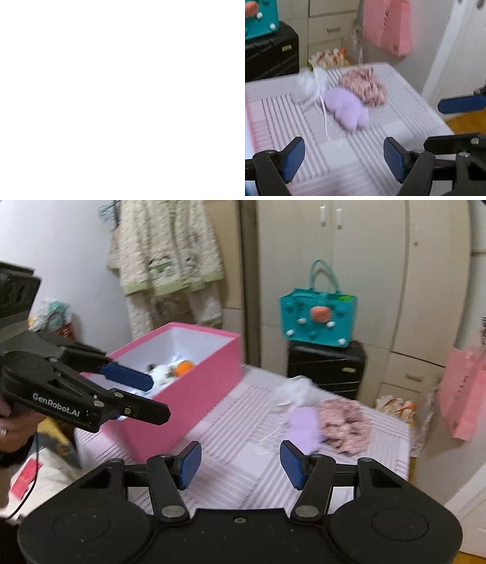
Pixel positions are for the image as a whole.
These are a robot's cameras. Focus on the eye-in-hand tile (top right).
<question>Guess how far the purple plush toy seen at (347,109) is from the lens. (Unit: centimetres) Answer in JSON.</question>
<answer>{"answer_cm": 38}</answer>
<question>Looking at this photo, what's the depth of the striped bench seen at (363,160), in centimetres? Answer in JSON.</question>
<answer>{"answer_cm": 34}</answer>
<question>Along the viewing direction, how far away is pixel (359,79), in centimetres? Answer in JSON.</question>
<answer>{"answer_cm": 42}</answer>
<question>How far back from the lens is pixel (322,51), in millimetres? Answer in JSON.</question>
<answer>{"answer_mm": 1323}</answer>
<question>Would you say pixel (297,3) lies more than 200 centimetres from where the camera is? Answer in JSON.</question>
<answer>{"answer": false}</answer>
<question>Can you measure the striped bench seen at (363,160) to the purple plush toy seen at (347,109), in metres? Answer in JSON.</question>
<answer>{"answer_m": 0.10}</answer>
